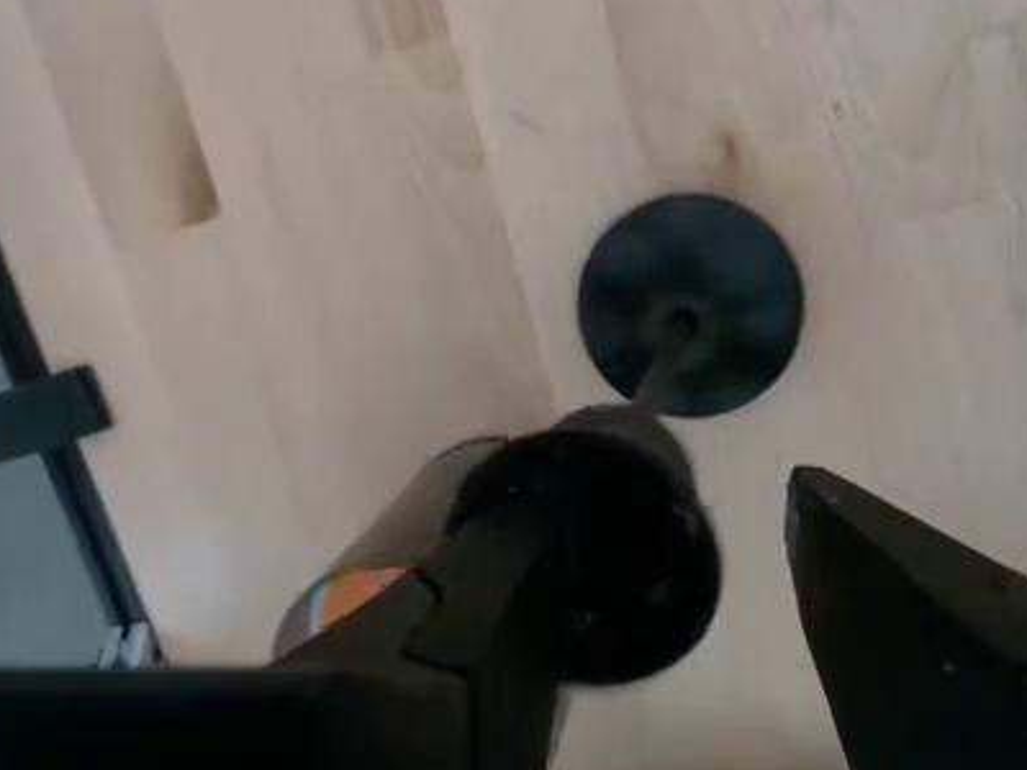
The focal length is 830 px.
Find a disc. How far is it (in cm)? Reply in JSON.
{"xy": [689, 265], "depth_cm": 24.4}
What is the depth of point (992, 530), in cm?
25.4
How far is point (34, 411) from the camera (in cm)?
30.3
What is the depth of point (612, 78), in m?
0.245
